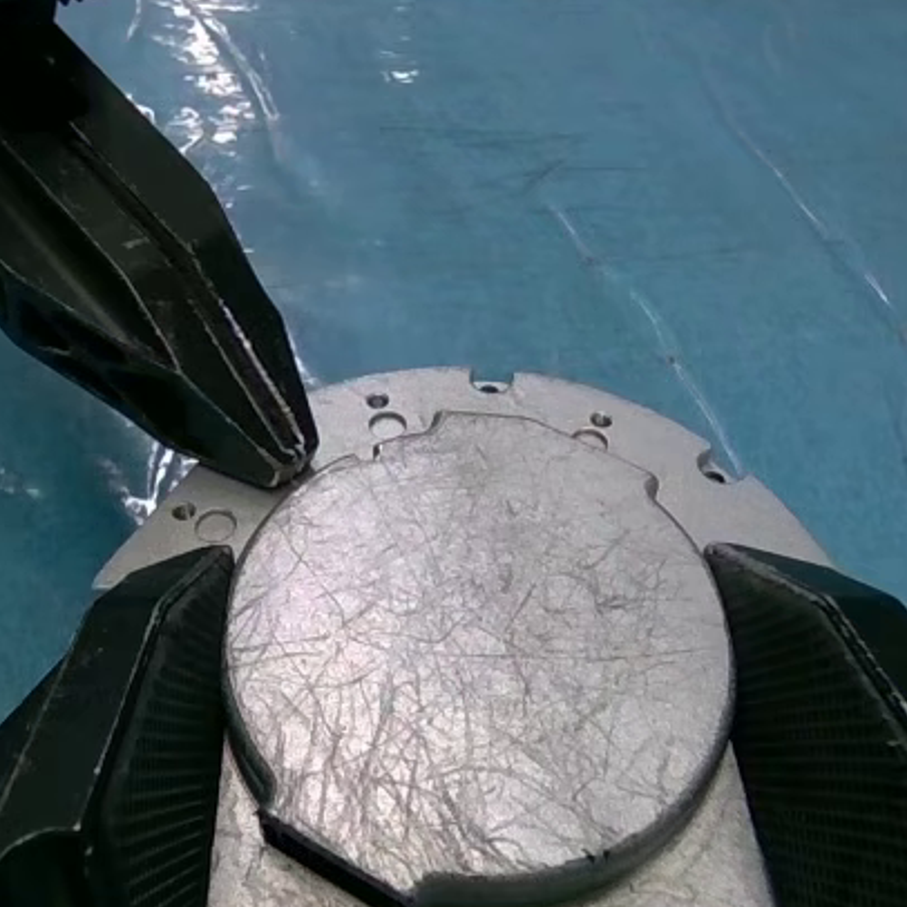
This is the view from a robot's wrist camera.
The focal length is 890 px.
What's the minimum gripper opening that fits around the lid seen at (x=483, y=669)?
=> Roughly 5.4 centimeters
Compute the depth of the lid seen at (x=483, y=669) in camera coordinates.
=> Roughly 8.8 centimeters
